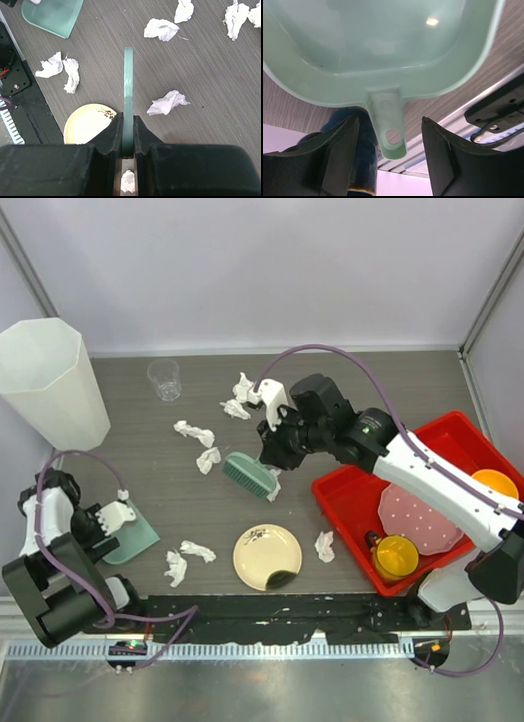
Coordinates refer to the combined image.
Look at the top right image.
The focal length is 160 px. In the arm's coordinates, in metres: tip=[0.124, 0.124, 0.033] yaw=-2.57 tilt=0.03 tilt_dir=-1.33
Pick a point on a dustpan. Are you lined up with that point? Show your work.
Dustpan: at (377, 45)
Going straight down, the gripper lands at: (390, 118)
Error right in the picture ≈ -0.009 m
Error up in the picture ≈ 0.062 m
Picture right, in the arm's axes = (cos(yaw), sin(yaw)) = (cos(-2.57), sin(-2.57)) = (-0.841, -0.541)
Picture up, in the arm's axes = (-sin(yaw), cos(yaw)) = (0.541, -0.841)
Move = error right × picture right + error up × picture up = -0.009 × (-0.841, -0.541) + 0.062 × (0.541, -0.841) = (0.041, -0.047) m
New position = tip + move = (0.124, 0.124) + (0.041, -0.047) = (0.165, 0.077) m
Distance to move = √(0.041² + (-0.047)²) = 0.062 m
Lined up (within 0.02 m)? 0.062 ≥ 0.02, so no
